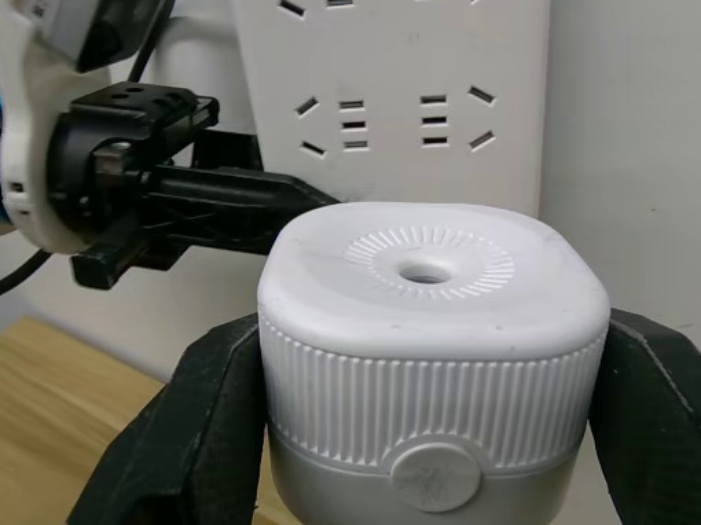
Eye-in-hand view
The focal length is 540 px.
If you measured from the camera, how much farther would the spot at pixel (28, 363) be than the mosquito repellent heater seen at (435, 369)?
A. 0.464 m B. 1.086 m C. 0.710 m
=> A. 0.464 m
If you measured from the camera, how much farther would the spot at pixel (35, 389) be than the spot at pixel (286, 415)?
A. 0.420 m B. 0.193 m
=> A. 0.420 m
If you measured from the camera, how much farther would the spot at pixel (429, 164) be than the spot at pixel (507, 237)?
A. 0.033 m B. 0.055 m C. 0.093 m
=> B. 0.055 m
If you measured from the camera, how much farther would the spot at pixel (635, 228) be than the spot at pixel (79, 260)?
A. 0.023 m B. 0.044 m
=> B. 0.044 m
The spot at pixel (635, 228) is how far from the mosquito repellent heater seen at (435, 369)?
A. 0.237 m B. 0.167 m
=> B. 0.167 m
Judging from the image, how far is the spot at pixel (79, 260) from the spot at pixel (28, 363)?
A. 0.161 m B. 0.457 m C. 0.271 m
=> B. 0.457 m
